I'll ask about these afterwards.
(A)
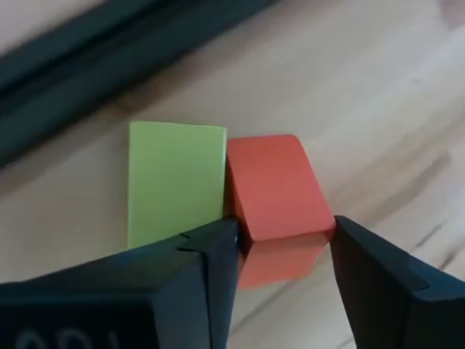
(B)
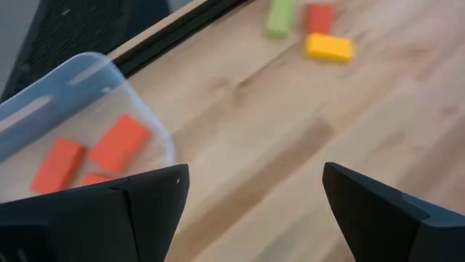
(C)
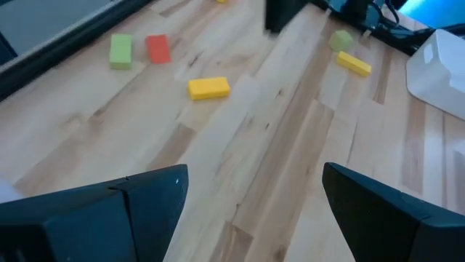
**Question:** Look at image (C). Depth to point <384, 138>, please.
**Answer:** The camera is 41.6 cm from point <384, 138>.

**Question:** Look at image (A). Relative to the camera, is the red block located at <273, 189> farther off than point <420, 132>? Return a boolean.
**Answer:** False

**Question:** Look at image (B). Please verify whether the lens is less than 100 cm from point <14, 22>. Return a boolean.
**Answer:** True

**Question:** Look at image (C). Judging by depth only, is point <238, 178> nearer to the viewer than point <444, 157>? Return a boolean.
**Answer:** True

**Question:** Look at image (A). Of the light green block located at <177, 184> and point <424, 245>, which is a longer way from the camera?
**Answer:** Point <424, 245>, I'd say.

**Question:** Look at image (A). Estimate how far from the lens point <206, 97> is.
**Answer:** The camera is 10.7 cm from point <206, 97>.

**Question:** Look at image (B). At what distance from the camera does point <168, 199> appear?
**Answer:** The depth is 8.3 cm.

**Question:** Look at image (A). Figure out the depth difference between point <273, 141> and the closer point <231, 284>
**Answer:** 2.5 cm behind.

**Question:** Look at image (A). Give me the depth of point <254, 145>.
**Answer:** About 10.9 cm.

